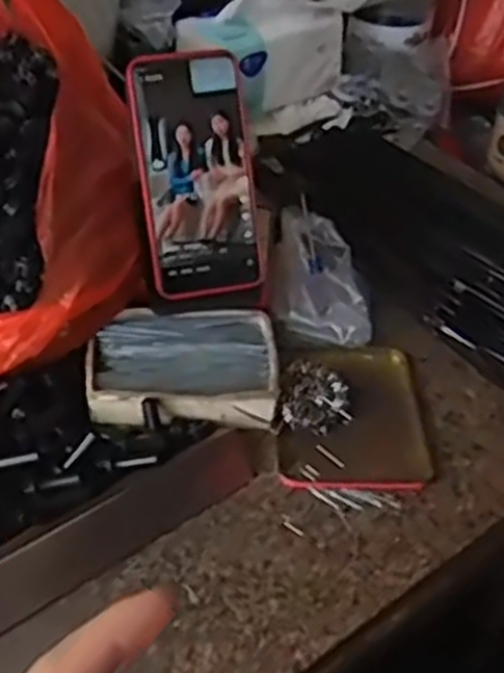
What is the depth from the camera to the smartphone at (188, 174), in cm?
57.2
